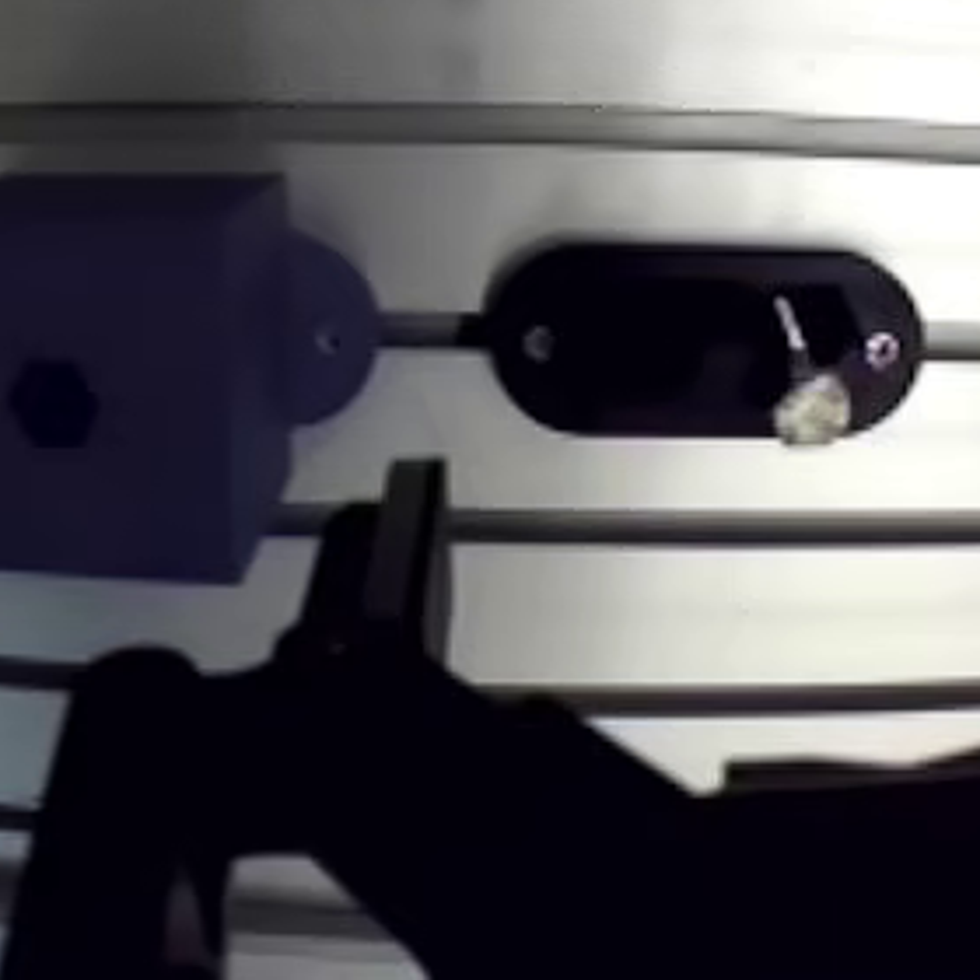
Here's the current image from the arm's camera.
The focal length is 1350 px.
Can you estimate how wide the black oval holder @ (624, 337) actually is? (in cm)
4.5 cm, roughly.
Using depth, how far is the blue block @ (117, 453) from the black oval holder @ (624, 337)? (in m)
My estimate is 0.120 m.
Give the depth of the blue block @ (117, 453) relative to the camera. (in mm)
The depth is 257 mm.
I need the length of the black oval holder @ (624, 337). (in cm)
I'd guess 10.9 cm.
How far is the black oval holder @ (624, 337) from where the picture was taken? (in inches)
Roughly 12.3 in.
